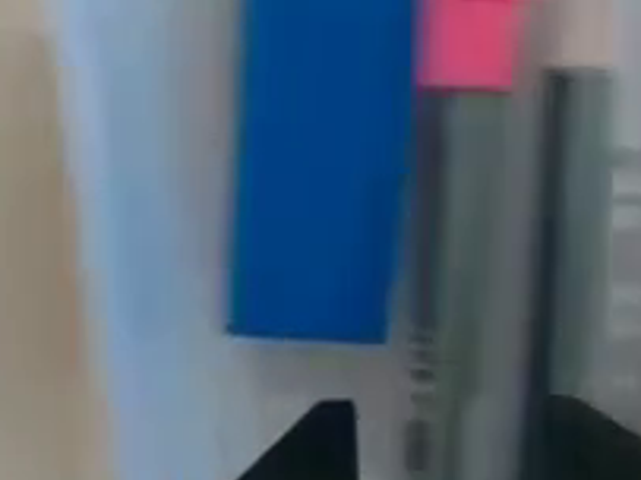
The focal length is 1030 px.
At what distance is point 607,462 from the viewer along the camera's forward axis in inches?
3.43

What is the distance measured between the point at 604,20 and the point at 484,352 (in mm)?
43

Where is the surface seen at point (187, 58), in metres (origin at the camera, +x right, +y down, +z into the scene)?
(-0.016, -0.022, 0.125)

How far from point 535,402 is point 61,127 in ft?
0.221

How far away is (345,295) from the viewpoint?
0.122m

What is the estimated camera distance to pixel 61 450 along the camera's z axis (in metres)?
0.135

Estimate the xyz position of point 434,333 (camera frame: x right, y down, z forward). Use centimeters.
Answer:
(1.4, 1.1, 12.0)

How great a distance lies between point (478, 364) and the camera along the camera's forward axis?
0.394 ft

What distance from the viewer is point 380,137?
11.9 cm

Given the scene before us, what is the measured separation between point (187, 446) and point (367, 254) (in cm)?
3.7

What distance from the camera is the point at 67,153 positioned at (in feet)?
0.417

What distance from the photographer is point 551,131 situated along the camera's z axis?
0.124m

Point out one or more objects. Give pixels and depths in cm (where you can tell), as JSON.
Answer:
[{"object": "clear box", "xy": [108, 90]}, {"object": "pink-tipped pencil", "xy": [462, 187], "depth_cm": 11.7}, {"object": "blue eraser", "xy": [320, 124], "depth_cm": 11.9}]

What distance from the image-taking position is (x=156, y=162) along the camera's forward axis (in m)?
0.128

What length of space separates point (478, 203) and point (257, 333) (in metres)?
0.030
